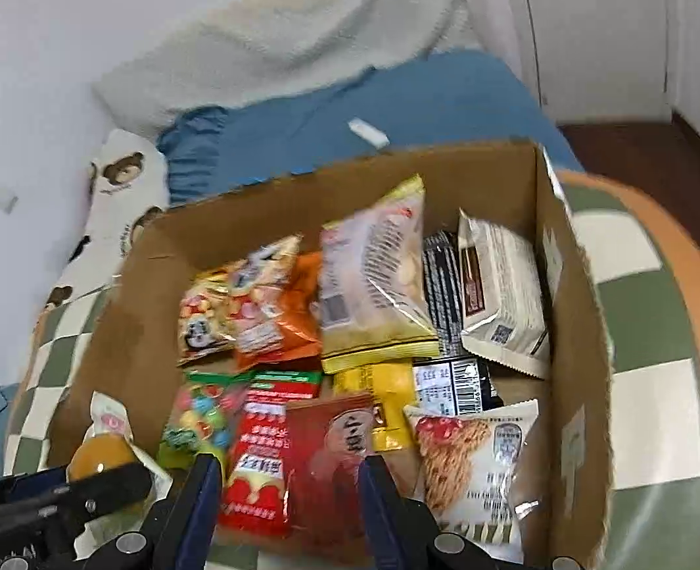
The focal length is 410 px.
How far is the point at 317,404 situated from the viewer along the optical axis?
0.27 meters

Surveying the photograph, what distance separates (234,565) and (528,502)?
22.2cm

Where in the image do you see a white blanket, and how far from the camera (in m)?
(292, 46), 1.372 m

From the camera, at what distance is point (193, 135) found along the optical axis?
58.07 inches

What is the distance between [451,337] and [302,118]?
126.5 cm

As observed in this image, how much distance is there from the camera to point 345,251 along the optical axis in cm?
26.2

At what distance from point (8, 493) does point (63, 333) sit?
0.44 meters

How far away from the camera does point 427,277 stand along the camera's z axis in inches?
11.35

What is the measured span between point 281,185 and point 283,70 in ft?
4.55

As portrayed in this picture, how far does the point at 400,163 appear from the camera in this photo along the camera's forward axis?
282 millimetres

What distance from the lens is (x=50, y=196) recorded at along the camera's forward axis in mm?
1126

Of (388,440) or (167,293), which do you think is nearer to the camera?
(388,440)

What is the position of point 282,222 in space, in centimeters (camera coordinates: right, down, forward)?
(-5.6, -5.4, 33.9)

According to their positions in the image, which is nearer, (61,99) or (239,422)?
(239,422)

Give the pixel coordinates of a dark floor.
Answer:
(686, 178)

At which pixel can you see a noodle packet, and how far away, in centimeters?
(476, 474), 19.8 centimeters

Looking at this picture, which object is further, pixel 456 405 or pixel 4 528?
pixel 456 405

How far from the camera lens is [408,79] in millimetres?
1314

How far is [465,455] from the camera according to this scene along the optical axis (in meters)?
0.21

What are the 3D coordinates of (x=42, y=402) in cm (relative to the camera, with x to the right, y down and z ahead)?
(-40.9, 14.1, 40.9)
